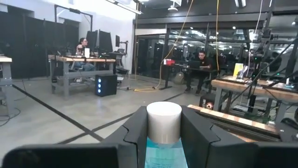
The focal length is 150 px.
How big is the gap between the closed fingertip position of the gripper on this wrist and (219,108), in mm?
1921

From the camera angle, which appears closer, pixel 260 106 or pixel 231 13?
pixel 260 106

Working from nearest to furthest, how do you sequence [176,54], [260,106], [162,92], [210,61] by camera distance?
[260,106] → [210,61] → [162,92] → [176,54]

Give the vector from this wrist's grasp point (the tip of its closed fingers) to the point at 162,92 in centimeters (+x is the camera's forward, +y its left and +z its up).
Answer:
(405.5, -33.9, -16.5)

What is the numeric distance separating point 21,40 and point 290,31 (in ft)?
20.21

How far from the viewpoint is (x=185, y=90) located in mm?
4508

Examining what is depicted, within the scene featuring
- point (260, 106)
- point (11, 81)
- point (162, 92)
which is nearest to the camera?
point (11, 81)

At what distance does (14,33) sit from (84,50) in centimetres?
184.0

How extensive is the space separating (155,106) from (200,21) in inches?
186.06

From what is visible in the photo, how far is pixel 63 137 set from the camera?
5.948 feet

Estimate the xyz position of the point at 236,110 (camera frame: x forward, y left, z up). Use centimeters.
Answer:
(250.0, -143.8, -42.2)

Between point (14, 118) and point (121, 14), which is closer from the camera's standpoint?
point (14, 118)

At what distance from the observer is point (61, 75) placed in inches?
132.11

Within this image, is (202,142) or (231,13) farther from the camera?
(231,13)

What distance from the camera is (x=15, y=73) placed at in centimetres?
377.4

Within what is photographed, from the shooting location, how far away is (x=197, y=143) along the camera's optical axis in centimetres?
7.1

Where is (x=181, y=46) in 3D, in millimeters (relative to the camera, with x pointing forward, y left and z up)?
(4601, -955, 1201)

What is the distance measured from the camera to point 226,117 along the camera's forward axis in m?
0.59

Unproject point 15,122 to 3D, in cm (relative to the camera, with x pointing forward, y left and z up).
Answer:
(206.6, 185.9, -51.8)

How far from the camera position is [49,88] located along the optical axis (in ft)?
12.11

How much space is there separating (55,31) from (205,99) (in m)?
3.93

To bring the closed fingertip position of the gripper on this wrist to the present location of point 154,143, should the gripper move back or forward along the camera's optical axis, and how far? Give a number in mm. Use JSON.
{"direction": "back", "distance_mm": 20}

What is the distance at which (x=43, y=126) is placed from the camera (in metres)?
2.03

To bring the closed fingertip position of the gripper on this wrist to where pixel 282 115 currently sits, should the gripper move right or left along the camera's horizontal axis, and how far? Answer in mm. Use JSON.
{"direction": "right", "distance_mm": 1205}

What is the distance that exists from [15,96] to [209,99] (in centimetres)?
366.2

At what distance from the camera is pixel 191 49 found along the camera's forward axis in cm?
442.6

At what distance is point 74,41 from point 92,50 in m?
0.73
